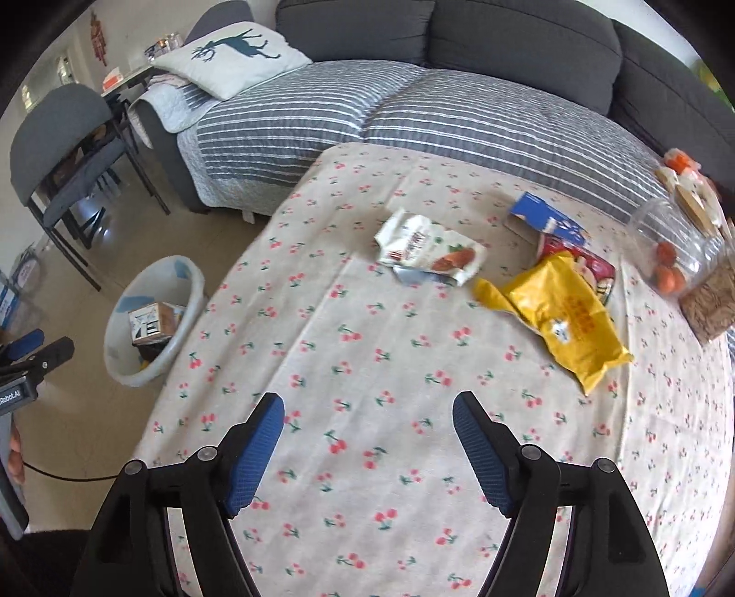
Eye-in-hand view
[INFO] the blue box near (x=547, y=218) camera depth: 24.8 centimetres
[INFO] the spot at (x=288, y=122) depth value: 40.8 centimetres
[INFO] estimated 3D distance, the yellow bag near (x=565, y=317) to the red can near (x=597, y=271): 5.6 centimetres
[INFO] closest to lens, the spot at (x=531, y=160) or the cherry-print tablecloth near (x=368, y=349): The cherry-print tablecloth near (x=368, y=349)
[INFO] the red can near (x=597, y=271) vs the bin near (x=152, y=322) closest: The red can
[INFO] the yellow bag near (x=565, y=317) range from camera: 19.8 centimetres
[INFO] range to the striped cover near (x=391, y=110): 37.4 centimetres
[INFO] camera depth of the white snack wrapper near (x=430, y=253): 25.4 centimetres
